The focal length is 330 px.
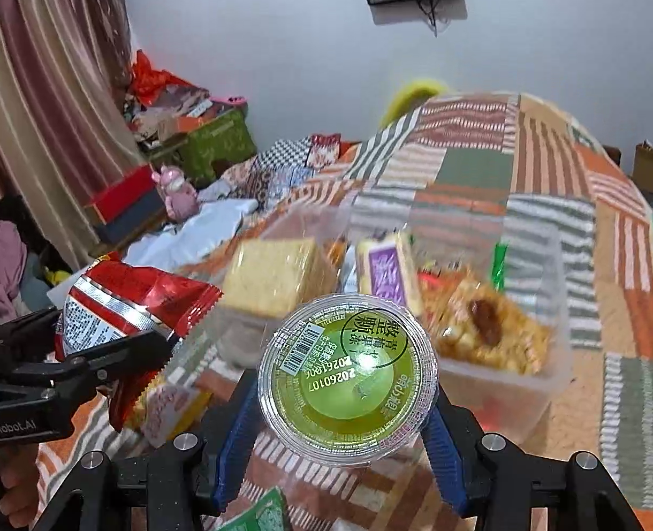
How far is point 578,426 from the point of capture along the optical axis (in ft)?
0.490

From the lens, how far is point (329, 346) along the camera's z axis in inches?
4.12

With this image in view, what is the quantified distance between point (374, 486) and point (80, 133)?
1.967 m

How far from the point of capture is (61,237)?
1257 mm

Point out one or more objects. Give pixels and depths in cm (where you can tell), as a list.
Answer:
- clear tub [535, 381]
- quilt [639, 398]
- green jelly cup [348, 377]: 9.6 cm

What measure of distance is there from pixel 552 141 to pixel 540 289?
37.3cm

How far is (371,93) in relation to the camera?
144.5cm

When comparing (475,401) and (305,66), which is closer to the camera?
(475,401)

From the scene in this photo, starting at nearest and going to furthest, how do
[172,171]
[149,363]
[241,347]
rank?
[149,363] → [241,347] → [172,171]

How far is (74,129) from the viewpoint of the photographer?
4.192 ft

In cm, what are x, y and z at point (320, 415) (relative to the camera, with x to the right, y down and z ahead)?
(-0.2, 4.5, 9.2)

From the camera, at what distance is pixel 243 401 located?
0.296ft

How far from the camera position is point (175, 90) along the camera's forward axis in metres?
1.715

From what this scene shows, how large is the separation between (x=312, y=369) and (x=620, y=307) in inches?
11.33

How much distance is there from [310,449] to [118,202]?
3.945ft

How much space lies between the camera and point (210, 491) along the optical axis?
0.186 ft

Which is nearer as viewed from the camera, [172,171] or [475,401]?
[475,401]

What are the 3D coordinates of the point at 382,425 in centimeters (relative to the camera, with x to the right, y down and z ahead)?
(1.6, 4.6, 8.6)
